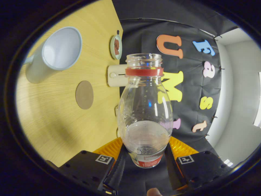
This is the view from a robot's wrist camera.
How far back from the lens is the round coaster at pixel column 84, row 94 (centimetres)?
Around 28.8 centimetres
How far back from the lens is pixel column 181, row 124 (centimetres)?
Around 90.6 centimetres
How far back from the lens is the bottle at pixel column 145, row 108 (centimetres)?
Around 8.0 centimetres
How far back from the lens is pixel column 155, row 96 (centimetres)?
Around 7.9 centimetres
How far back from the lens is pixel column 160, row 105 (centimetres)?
Around 7.9 centimetres
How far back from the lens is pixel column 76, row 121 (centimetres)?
Around 23.1 centimetres
